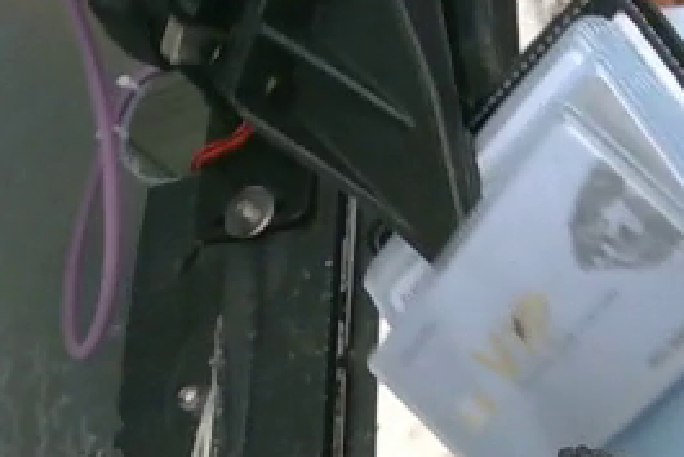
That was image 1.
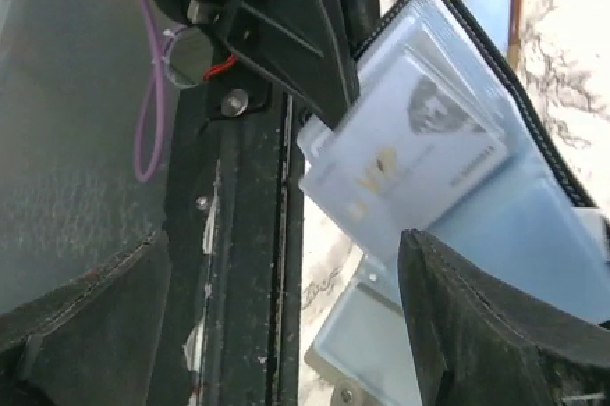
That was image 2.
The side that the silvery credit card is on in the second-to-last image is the right.
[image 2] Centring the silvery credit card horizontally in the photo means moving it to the left.
